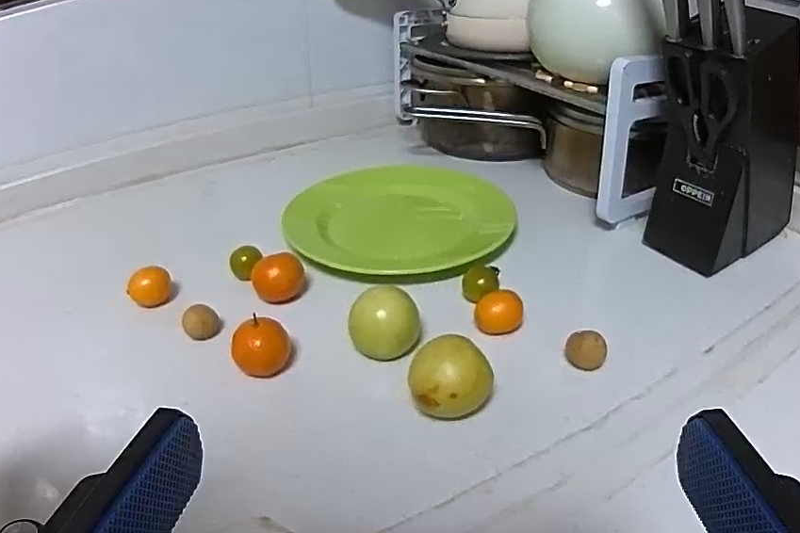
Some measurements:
Operator: If your gaze crosses the photo side to side and lands on the green apple @ (x=382, y=320) earlier than the knife block @ (x=711, y=214), which edge is it heading toward, right or left?
Robot: right
Operator: After the wrist spins the camera half a turn around its viewing axis, where would the knife block @ (x=711, y=214) be relative to the orange @ (x=261, y=346): right or left?
Robot: left
Operator: After a horizontal flip of the image, would the orange @ (x=261, y=346) sit on the left side of the green apple @ (x=382, y=320)?
Robot: no
